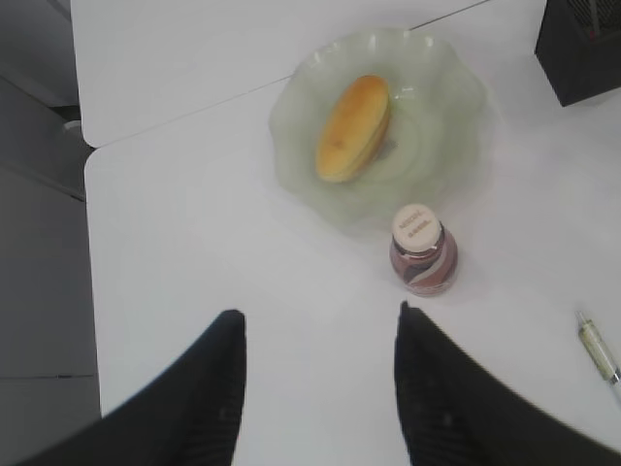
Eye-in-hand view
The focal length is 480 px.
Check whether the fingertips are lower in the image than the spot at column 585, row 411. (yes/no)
no
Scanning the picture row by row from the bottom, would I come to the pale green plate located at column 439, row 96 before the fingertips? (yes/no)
no
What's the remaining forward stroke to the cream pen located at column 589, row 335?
9.9 in
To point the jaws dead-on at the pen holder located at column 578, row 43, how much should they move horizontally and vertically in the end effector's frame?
right 8.7 in and up 2.5 in
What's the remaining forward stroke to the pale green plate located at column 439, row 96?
16.2 in
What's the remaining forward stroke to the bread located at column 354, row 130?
14.5 in
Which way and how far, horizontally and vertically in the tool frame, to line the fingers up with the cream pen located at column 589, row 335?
right 9.3 in and down 6.7 in
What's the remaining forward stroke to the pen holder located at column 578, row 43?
13.0 in
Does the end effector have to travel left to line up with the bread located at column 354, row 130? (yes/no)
no
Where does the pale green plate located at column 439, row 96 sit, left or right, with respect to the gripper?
right
